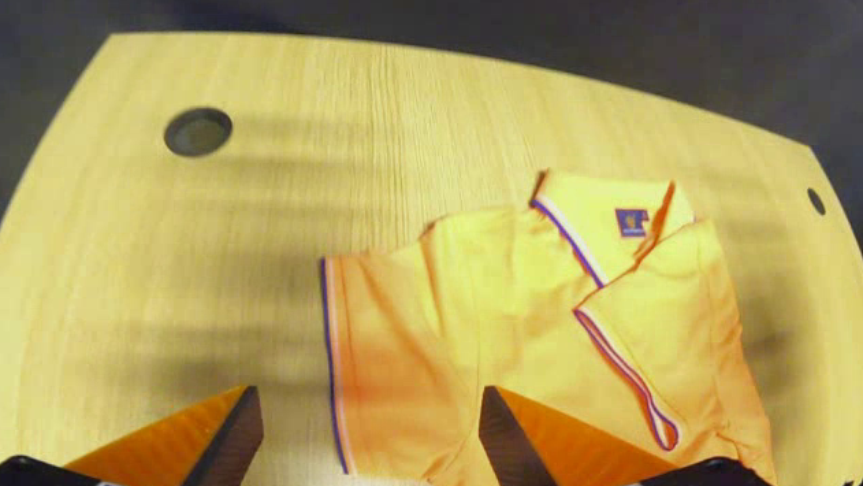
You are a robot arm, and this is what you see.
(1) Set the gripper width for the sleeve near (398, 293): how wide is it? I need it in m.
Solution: 0.091 metres
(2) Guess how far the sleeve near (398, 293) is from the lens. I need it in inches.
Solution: 10.9 inches
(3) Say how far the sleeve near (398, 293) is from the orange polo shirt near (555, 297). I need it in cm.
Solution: 11.1 centimetres
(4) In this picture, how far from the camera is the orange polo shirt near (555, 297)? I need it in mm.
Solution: 280 millimetres
